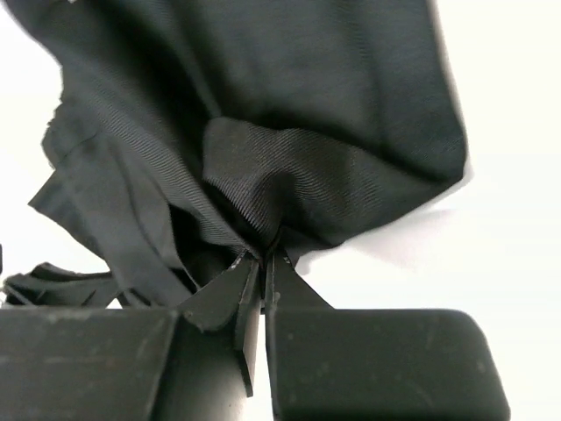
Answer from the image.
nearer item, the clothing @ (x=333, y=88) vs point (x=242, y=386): point (x=242, y=386)
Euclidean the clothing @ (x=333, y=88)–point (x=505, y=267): 9.5 cm
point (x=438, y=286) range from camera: 14.7 cm
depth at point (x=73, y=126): 24.9 cm
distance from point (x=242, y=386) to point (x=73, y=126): 24.5 cm
